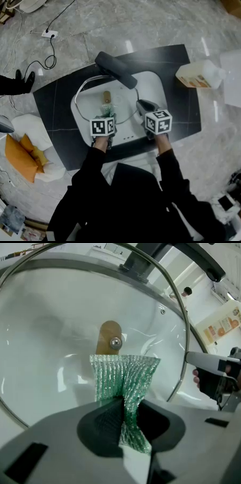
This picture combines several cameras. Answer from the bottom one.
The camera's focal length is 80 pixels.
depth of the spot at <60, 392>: 13.2 centimetres.
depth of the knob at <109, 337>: 10.5 centimetres.
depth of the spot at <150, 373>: 9.3 centimetres.
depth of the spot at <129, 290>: 10.3 centimetres.
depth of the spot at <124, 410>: 9.4 centimetres.
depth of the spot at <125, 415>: 9.3 centimetres.
